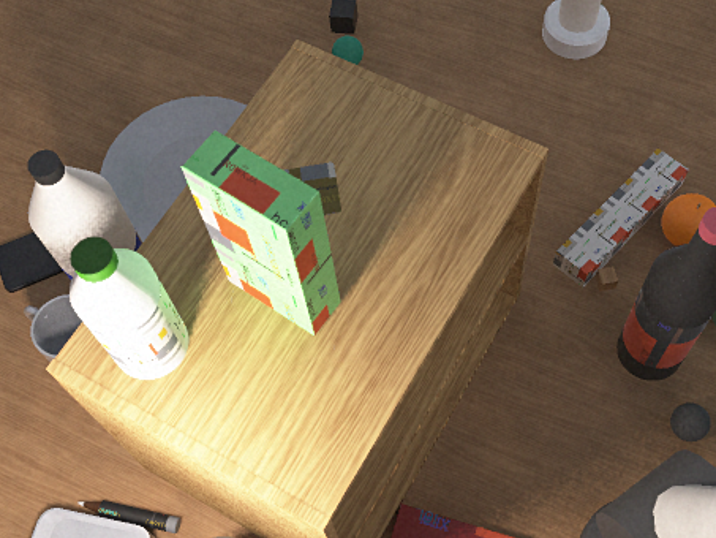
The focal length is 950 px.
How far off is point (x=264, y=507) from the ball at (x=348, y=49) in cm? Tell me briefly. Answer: ~69.7 cm
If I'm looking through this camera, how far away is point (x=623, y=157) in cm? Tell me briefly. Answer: Around 123.0 cm.
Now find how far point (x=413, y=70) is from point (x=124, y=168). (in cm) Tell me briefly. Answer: Roughly 41.0 cm in a straight line.
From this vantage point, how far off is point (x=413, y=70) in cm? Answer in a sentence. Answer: That's 131.5 cm.
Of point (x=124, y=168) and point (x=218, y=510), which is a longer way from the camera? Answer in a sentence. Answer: That would be point (x=124, y=168).
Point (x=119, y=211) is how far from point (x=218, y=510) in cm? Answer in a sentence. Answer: I get 33.6 cm.
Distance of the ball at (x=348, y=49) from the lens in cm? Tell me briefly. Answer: About 128.8 cm.
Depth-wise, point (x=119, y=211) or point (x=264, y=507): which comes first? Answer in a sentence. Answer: Point (x=264, y=507) sits closer.
